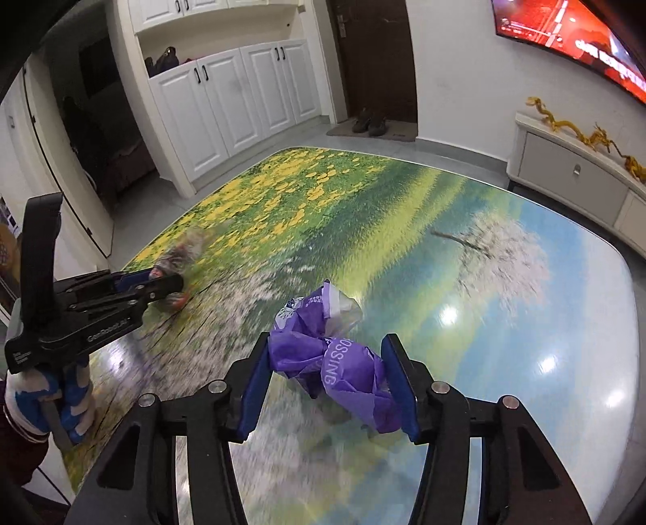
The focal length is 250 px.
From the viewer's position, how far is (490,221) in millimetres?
204

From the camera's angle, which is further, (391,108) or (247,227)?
(391,108)

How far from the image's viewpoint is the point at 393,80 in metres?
1.577

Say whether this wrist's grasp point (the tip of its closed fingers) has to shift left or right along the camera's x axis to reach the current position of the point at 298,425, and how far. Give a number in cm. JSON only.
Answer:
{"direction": "left", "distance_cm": 1.8}

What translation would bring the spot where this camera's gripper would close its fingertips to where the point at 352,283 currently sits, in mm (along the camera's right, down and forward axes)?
(17, -30, 58)

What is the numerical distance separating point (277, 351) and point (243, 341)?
80 mm

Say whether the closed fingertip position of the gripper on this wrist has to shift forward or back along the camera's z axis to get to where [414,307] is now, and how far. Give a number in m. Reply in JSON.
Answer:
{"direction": "forward", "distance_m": 0.034}

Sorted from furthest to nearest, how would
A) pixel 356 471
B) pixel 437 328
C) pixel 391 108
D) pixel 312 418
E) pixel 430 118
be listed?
pixel 391 108
pixel 430 118
pixel 437 328
pixel 312 418
pixel 356 471

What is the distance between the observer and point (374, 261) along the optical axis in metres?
0.198

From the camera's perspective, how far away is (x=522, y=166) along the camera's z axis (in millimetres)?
771

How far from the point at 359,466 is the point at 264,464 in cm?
5.4

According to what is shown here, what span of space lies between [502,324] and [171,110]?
72.01 inches

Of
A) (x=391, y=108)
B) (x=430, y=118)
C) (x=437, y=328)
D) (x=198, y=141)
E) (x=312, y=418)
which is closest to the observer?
(x=312, y=418)

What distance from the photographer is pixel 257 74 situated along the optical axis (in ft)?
4.570

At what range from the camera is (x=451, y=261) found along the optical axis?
183 millimetres

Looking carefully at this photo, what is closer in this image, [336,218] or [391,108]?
[336,218]

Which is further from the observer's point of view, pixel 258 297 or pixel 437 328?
pixel 258 297

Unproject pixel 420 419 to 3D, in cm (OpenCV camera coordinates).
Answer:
(2.8, 4.5, 6.4)

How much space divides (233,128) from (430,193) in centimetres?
181.6

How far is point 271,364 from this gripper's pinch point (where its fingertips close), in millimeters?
37

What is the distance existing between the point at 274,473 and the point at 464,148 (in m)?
1.588

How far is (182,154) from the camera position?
4.374 feet

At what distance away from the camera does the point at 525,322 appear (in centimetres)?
13.4

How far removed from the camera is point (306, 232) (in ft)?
0.781

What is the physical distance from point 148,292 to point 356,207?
211 mm

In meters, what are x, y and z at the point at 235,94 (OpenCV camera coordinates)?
(-0.681, -1.312, 1.373)

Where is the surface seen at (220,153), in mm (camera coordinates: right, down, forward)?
(-795, -891, 1550)
